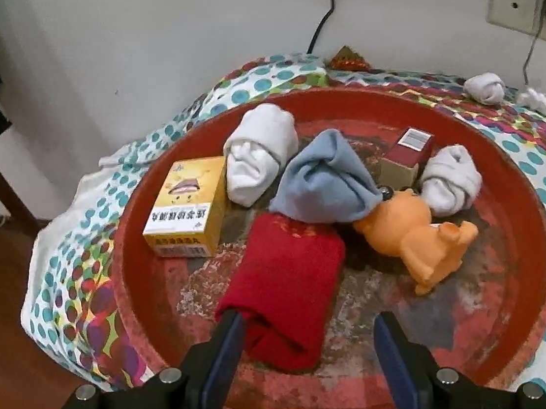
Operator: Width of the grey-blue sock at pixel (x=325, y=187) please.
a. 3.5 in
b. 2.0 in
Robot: b.
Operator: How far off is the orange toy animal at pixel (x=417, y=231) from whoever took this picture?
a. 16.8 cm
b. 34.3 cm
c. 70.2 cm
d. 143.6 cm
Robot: a.
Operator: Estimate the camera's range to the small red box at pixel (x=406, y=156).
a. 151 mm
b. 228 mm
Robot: b.
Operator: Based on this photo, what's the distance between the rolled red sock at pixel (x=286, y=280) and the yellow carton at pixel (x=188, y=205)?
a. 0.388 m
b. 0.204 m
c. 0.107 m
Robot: c.
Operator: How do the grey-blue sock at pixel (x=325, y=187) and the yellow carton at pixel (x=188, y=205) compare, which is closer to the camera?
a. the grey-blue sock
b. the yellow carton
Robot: a.
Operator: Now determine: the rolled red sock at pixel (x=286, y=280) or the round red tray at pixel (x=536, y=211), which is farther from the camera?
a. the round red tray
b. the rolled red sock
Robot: a.
